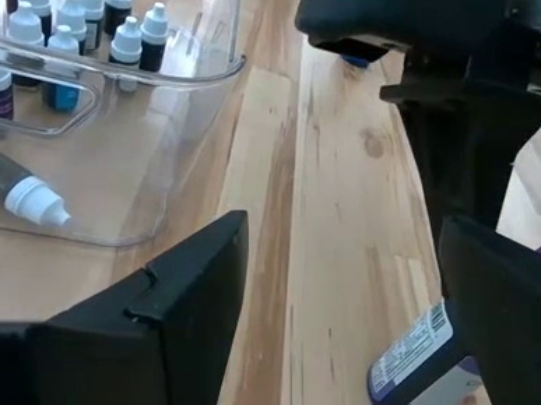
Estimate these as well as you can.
**Straight-line distance, gripper fingertips to the white cap at (34,201)? Round it.**
About 6 inches straight-line.

**Where does the small white-capped dark dropper bottle at (127,39) sit, left or right, with respect to the gripper?**
The small white-capped dark dropper bottle at (127,39)? left.

**How far is the small white-capped dark dropper bottle at (127,39) from the tool's pointing line, up or down, in the wrist camera image? Round it.**
A correction of 1 inch up.

**how far ahead of the gripper tips is the small white-capped dark dropper bottle at (127,39) along its axis
Round it.**
About 7 inches, forward only.

